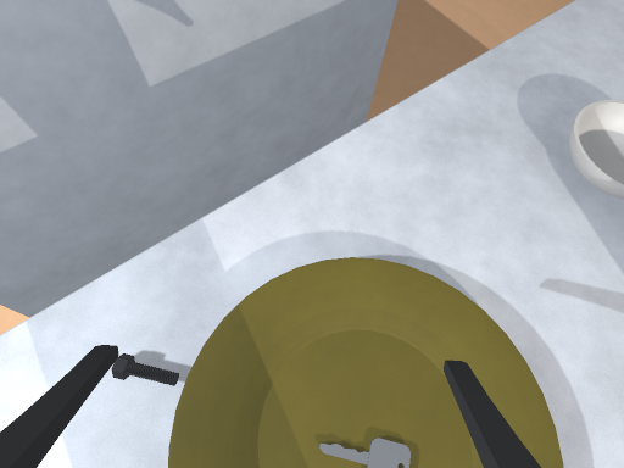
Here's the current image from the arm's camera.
how far away is the bolt located at (141, 371) from the camera in this shot Roughly 0.231 m.
how far away is the key located at (375, 455) from the camera in this shot Roughly 0.221 m.
how far away is the bowl located at (600, 145) from the camera in this shot Roughly 0.341 m.
how far away is the plate located at (351, 373) from the camera in this shot Roughly 0.243 m.
how far away is the spot at (76, 133) from the camera in this shot Roughly 0.544 m.
how far away is the spot at (89, 453) from the camera in this shot Roughly 0.219 m.
